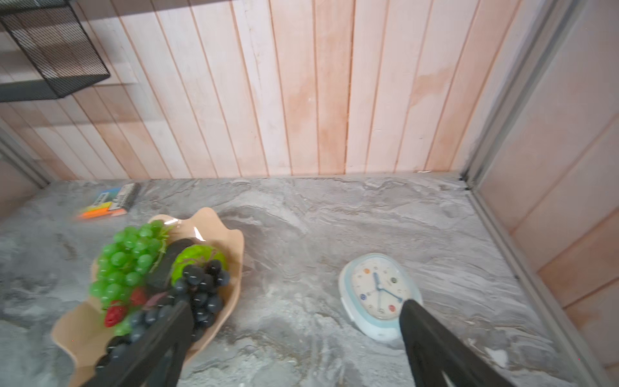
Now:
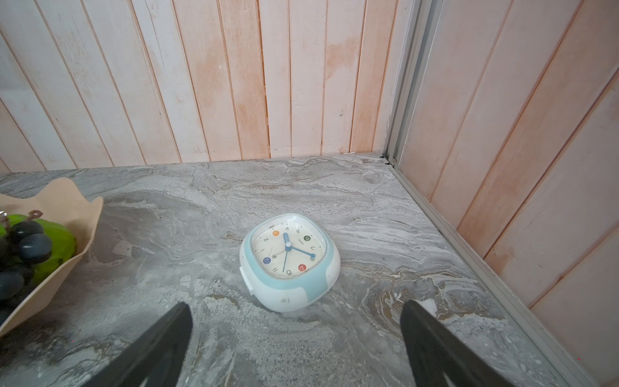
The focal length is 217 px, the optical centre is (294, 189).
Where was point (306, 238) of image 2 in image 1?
[393, 280]
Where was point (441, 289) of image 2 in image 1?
[513, 343]
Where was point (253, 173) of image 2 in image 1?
[334, 194]
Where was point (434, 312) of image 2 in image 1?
[504, 363]
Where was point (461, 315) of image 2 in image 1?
[530, 371]
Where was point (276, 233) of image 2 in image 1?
[367, 271]
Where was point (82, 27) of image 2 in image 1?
[203, 74]
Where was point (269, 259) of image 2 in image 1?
[364, 296]
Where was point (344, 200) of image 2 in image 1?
[421, 235]
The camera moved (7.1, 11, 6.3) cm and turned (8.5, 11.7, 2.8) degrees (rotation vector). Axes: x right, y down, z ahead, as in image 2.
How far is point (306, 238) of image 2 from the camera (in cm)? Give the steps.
Same point in image 1: (393, 280)
Lens distortion: small
Corrected for the turn = (393, 280) rotated by (-8.5, -11.7, -2.8) degrees = (353, 308)
Parallax in y = 308 - 238 = 70 px
Pixels from centre = 308 - 189 = 119 px
Depth = (focal length * move down - pixels from centre * move ahead) / parallax = (217 * 11 - 119 * 6.3) / 70 = (2387 - 749.7) / 70 = 1637.3 / 70 = 23.4 cm
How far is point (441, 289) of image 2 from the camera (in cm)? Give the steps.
Same point in image 1: (513, 343)
Lens distortion: small, but non-square pixels can throw off triangulation
Depth by eye ~ 22.5 cm
